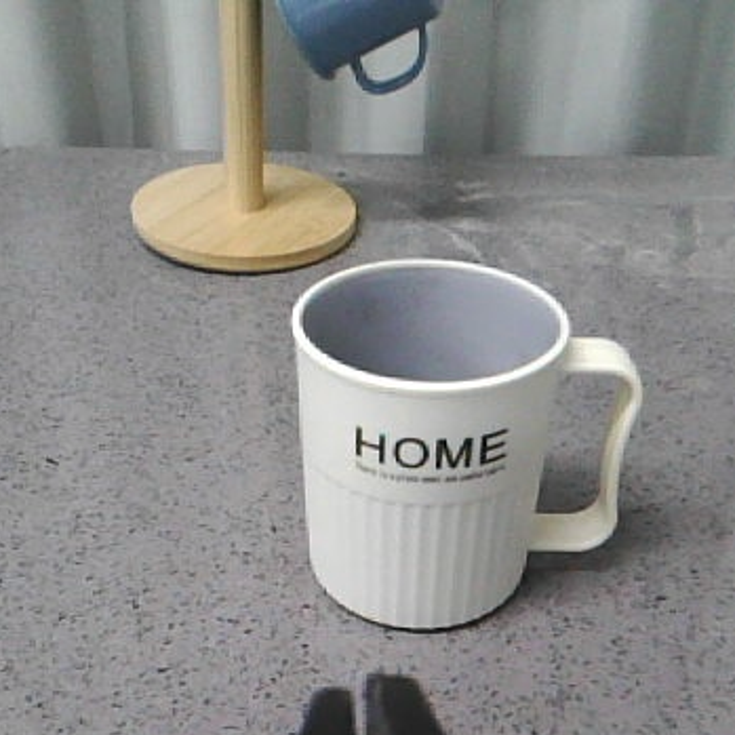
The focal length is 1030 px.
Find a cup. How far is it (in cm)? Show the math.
Location: (434, 363)
Edges: (459, 264), (485, 614)
Apparent size = √((485 − 459)² + (614 − 264)²) = 351 px
Actual size ≈ 11.2 cm
Distance = focal length × actual size ÷ apparent size = 1030 × 11.2 ÷ 351 = 32.9 cm
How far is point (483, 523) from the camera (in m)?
0.303
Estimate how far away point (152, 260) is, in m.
0.546
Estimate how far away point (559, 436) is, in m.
0.418
